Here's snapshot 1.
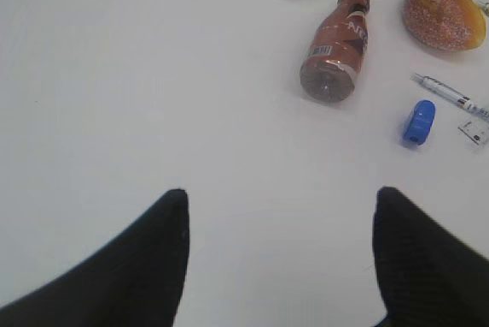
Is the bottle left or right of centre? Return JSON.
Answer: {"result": "right"}
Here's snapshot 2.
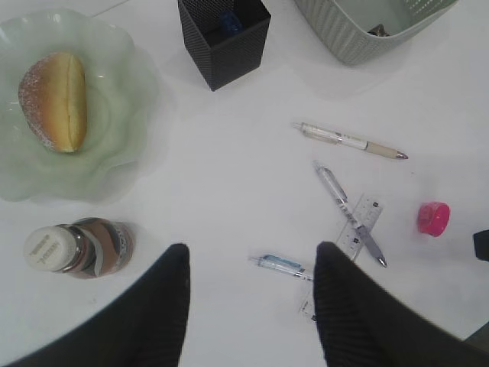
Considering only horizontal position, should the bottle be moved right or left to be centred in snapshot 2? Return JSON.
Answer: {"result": "right"}
